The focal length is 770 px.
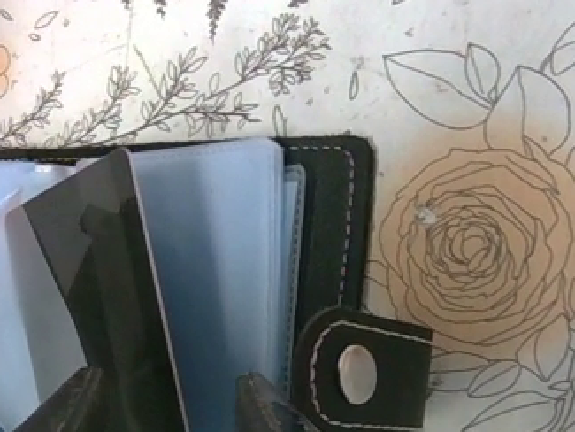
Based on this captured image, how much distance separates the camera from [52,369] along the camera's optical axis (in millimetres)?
179

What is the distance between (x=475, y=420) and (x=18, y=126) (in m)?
0.151

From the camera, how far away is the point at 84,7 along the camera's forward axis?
0.214 m

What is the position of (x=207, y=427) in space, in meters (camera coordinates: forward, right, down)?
(0.166, -0.018, 0.047)

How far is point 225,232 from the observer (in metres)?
0.169

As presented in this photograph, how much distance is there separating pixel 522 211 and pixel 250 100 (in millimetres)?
67

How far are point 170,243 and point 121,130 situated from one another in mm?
43

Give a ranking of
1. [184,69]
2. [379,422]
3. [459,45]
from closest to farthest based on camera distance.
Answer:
[379,422] < [459,45] < [184,69]

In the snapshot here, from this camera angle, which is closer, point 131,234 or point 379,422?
point 379,422

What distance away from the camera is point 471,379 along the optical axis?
0.504 feet

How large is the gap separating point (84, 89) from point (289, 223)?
8.1 centimetres

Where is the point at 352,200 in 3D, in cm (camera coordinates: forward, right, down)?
(16.6, 1.3, -0.3)

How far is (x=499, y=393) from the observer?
15.1cm

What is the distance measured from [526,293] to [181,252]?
0.073 m

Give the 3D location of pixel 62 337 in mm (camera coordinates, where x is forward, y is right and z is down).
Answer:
(175, -54, 29)

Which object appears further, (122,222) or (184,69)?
(184,69)

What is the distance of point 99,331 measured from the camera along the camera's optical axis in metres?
0.167

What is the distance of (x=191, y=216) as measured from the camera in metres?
0.173

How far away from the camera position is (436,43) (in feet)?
0.544

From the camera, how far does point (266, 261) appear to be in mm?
164

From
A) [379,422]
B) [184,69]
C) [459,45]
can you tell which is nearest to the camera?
[379,422]

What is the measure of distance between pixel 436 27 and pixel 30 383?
0.413ft
